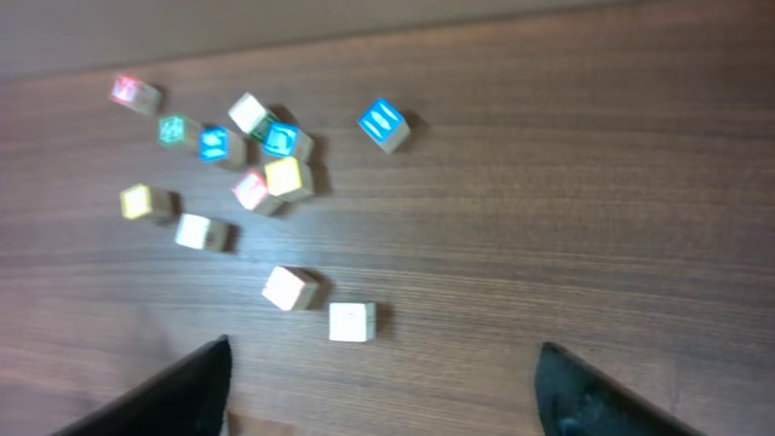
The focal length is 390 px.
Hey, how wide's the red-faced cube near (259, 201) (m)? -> 0.028 m
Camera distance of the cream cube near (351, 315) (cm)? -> 31.8 cm
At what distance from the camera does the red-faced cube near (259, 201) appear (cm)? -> 35.9 cm
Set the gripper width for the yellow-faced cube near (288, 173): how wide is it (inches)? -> 1.5 in
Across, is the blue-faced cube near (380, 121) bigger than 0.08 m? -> No
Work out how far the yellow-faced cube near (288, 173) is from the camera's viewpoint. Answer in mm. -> 355 mm
